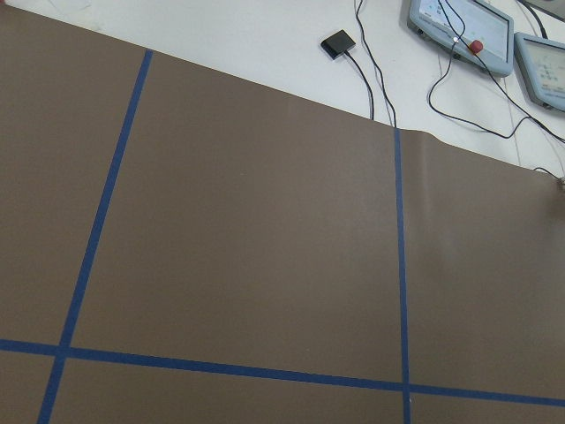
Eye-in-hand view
Operator: Kindly provide the distance between the point at (311, 379) and the point at (57, 286). (Unit: m) A rough figure will do. Tell me briefly.
Robot: Roughly 0.30 m.
Operator: Depth of the point at (507, 215) from the viewer? (Unit: m) A rough figure will do. Tell me briefly.
Robot: About 0.69 m from the camera.
Operator: How far does the camera sit from the point at (311, 379)? (Unit: m) A rough figure will do. Answer in a sentence.
Robot: It's 0.49 m away.
Operator: I want to know how far the point at (507, 215) is from the point at (31, 140). (Unit: m) A rough figure will do. Tell me briefly.
Robot: Best guess: 0.71 m.
Operator: What is the depth value of the point at (31, 140)? (Unit: m) A rough figure will do. Tell me briefly.
Robot: About 0.47 m.
Operator: At what distance from the camera does the point at (165, 310) appear? (Unit: m) A rough figure will do. Answer in a sentence.
Robot: That's 0.46 m.
Operator: How far apart, point to point, are the point at (502, 246) and the point at (471, 390)? (Unit: m) A rough figure will do. Answer in a sentence.
Robot: They're about 0.24 m apart.
Operator: Range to the point at (471, 390)? (Unit: m) A rough figure will do. Answer in a sentence.
Robot: That's 0.56 m.
